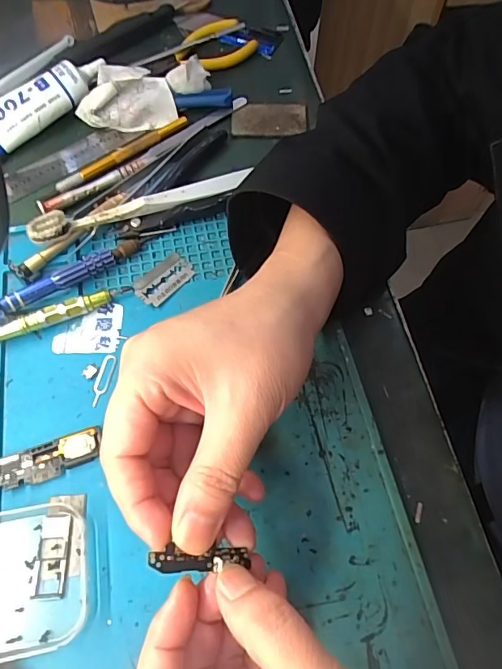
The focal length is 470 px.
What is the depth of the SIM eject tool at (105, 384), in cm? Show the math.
Opposite edges: (113, 354), (93, 407)
Real size across the view ≈ 3.3 cm
Size in the image = √((113 - 93)² + (407 - 354)²) = 57 px
Distance = focal length · real size / size in the image = 470 · 3.3 / 57 = 27.2 cm
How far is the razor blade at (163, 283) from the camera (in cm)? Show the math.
Opposite edges: (141, 299), (187, 260)
Real size across the view ≈ 4.0 cm
Size in the image = √((187 - 141)² + (299 - 260)²) = 60 px
Distance = focal length · real size / size in the image = 470 · 4.0 / 60 = 31.3 cm
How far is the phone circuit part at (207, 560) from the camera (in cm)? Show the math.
Opposite edges: (147, 558), (250, 558)
Real size across the view ≈ 4.2 cm
Size in the image = 250 - 147 = 103 px
Distance = focal length · real size / size in the image = 470 · 4.2 / 103 = 19.2 cm
